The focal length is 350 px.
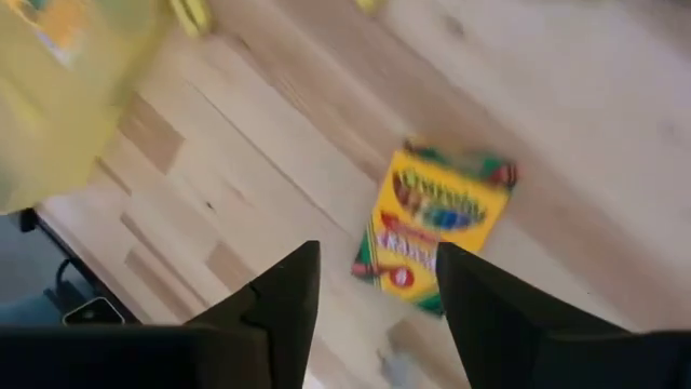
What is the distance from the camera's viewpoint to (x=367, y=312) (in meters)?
0.274

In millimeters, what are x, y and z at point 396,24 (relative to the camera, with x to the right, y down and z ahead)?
(30, -101, 207)

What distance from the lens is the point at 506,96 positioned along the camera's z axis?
0.642ft

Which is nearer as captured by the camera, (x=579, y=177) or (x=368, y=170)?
(x=579, y=177)

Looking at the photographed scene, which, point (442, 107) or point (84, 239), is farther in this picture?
point (84, 239)

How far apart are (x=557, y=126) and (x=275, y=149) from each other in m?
0.183

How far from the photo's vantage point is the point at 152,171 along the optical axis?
1.047 ft

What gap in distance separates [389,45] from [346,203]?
10.8 centimetres

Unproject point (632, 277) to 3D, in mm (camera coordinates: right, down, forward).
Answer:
(162, 46, 197)

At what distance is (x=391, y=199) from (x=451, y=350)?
0.123 metres

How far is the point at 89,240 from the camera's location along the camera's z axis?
1.273 feet

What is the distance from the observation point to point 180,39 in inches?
10.49

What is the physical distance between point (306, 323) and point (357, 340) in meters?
0.217

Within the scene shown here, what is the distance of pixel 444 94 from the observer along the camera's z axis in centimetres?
20.8

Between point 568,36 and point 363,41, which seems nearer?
point 568,36

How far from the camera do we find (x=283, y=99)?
24.9cm

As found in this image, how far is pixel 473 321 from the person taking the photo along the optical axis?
3.17 inches

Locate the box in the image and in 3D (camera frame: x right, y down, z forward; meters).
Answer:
(438,227), at (0.058, 0.020, 0.219)
